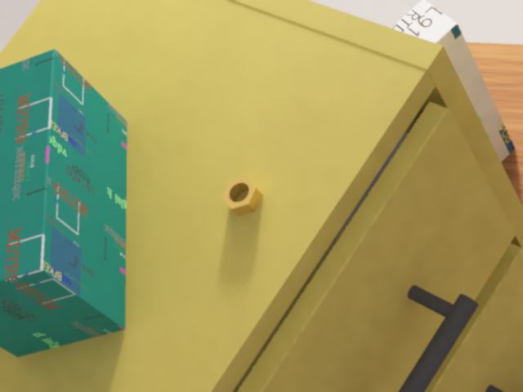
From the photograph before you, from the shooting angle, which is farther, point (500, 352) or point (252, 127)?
point (500, 352)

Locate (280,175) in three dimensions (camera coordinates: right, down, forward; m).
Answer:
(0.009, -0.010, 0.532)

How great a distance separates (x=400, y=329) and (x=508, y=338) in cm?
14.3

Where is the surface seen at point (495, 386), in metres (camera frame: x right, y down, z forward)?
(0.153, 0.124, 0.706)

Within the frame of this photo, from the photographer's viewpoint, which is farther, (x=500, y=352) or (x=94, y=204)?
(x=500, y=352)

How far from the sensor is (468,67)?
2.549 feet

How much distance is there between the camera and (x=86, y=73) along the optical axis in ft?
2.055

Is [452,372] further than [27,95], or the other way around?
[452,372]

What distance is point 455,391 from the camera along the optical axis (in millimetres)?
662

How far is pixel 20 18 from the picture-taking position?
249.2 centimetres

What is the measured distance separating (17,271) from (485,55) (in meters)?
0.568

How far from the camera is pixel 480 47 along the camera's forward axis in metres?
0.939

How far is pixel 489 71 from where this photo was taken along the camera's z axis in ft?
3.029

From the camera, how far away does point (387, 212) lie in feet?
1.718

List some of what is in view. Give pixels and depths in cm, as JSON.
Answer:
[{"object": "nut", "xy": [237, 190], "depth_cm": 53.4}]

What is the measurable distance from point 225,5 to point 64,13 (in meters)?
0.114

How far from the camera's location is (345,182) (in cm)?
51.4

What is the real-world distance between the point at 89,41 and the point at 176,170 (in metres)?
0.123
